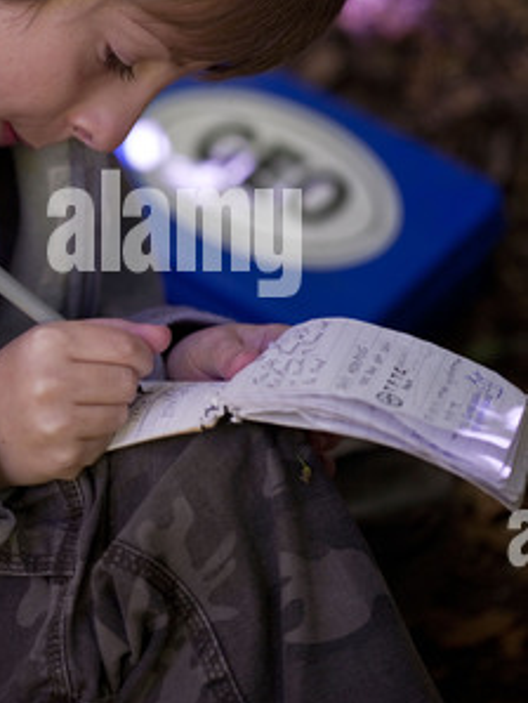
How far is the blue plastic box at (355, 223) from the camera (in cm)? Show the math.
Edges: (122, 165), (499, 192)
True size ~ 19.3 cm
Size in the image = sqrt((499 - 122)**2 + (192 - 165)**2) = 378 px
Focal length ~ 3790 px
Distance = focal length * true size / size in the image = 3790 * 19.3 / 378 = 193.5 cm
